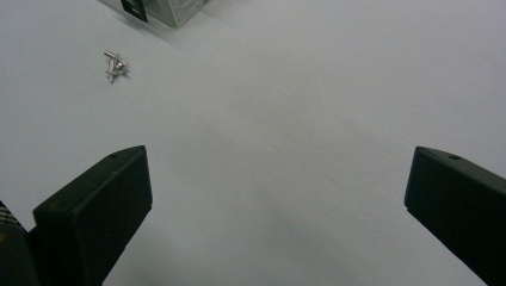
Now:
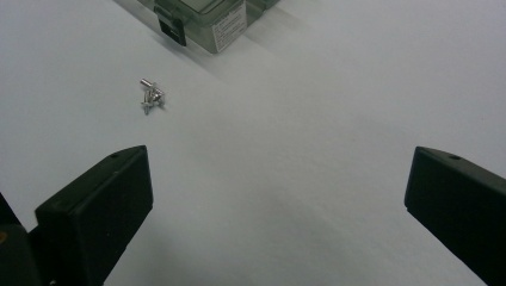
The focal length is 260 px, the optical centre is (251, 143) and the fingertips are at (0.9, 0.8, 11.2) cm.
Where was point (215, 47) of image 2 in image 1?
[174, 20]
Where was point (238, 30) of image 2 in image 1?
[194, 5]
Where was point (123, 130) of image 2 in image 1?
[89, 98]
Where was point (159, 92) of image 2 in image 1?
[123, 62]
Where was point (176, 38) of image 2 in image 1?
[137, 15]
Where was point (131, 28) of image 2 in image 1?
[95, 9]
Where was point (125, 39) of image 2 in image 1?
[89, 20]
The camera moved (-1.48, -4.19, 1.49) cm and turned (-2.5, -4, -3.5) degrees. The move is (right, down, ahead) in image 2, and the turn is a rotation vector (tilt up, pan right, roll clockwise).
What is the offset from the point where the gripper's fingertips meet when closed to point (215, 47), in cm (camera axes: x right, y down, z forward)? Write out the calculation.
In image 1: (174, 20)
Lens distortion: small
Corrected for the turn = (174, 20) rotated by (2.5, 4, 3.5) degrees = (200, 4)
Parallax in y = 4 - 47 = -43 px
Pixels from centre = 4 - 143 = -139 px
Depth = (focal length * move down - pixels from centre * move ahead) / parallax = (260 * (-4.19) - (-139) * 1.49) / (-43) = (-1089.4 - (-207.11)) / (-43) = -882.29 / (-43) = 20.5 cm
Right of the camera = (x - centre x) * depth / focal length = (215 - 251) * 20.5 / 260 = -2.8 cm
Down from the camera = (y - centre y) * depth / focal length = (47 - 143) * 20.5 / 260 = -7.6 cm
From the fingertips = (right, down, depth) - fingertips = (-2.8, -7.6, 20.5) - (0.9, 0.8, 11.2) = (-3.7, -8.4, 9.3) cm
Between the fingers? no
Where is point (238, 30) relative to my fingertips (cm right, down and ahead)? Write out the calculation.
In image 1: (194, 5)
Lens distortion: small
Corrected for the turn = (194, 5) rotated by (2.5, 4, 3.5) degrees = (221, -11)
Parallax in y = -11 - 30 = -41 px
Pixels from centre = -11 - 143 = -154 px
Depth = (focal length * move down - pixels from centre * move ahead) / parallax = (260 * (-4.19) - (-154) * 1.49) / (-41) = (-1089.4 - (-229.46)) / (-41) = -859.94 / (-41) = 21.0 cm
Right of the camera = (x - centre x) * depth / focal length = (238 - 251) * 21.0 / 260 = -1.1 cm
Down from the camera = (y - centre y) * depth / focal length = (30 - 143) * 21.0 / 260 = -9.1 cm
From the fingertips = (right, down, depth) - fingertips = (-1.1, -9.1, 21.0) - (0.9, 0.8, 11.2) = (-2.0, -9.9, 9.8) cm
Between the fingers? no
